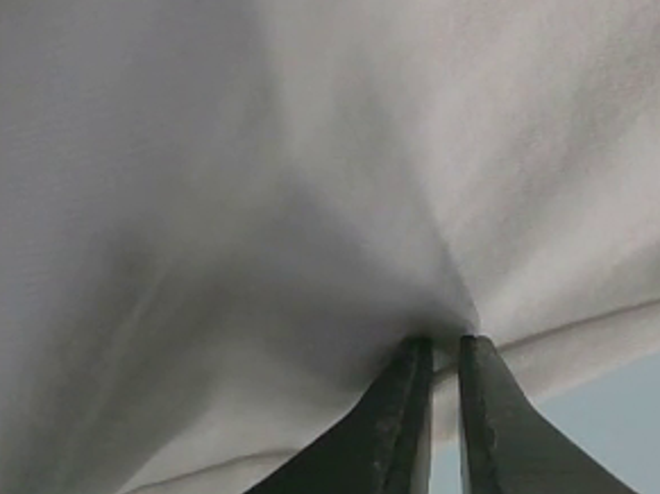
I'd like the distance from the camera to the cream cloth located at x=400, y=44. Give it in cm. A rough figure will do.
around 11 centimeters

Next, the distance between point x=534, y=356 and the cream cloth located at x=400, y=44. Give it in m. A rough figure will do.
around 0.07 meters

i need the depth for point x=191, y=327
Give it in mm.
around 136 millimeters

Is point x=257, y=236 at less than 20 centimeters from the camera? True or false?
true

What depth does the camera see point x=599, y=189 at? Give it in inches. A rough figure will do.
around 5 inches

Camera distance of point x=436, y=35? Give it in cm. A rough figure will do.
around 11 centimeters

